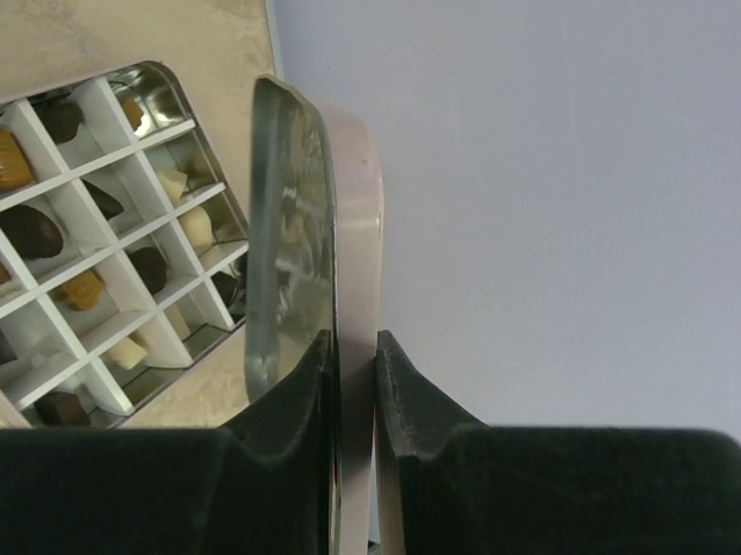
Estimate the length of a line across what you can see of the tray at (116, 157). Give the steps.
Physical span ~ 18.3 cm
Edges: (4, 103), (140, 407)
Span in pixels = sqrt((140 - 4)**2 + (407 - 103)**2) = 333 px
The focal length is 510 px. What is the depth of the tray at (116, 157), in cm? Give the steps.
Distance = focal length * physical span / span in pixels = 510 * 18.3 / 333 = 28.0 cm
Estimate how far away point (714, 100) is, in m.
0.291
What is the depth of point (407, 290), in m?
0.465
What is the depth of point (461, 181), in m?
0.410
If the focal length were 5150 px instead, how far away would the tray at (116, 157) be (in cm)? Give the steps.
Distance = focal length * physical span / span in pixels = 5150 * 18.3 / 333 = 283.0 cm
